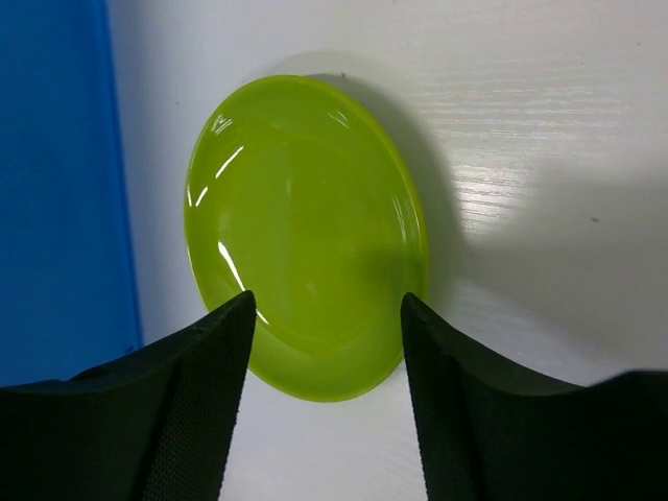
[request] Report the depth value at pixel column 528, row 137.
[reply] The camera is 0.134 metres from pixel column 528, row 137.
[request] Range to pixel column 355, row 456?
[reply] Roughly 0.210 metres from the viewpoint.
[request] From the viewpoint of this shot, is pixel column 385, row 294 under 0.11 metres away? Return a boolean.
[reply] False
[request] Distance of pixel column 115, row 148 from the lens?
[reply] 0.288 metres or so.
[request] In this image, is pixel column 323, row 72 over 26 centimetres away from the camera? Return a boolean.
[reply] False
